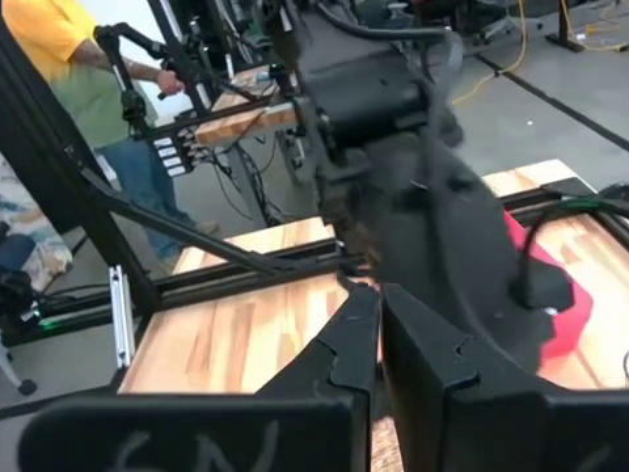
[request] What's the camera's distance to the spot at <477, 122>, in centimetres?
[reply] The spot at <477, 122> sits about 310.6 cm away.
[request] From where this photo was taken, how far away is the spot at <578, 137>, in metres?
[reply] Around 2.508 m.
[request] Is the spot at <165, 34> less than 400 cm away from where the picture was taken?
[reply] Yes
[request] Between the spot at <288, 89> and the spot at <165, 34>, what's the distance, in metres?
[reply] My estimate is 0.486 m.
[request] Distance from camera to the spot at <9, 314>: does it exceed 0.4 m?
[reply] Yes
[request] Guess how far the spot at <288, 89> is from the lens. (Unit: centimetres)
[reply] 166.8 cm, roughly.
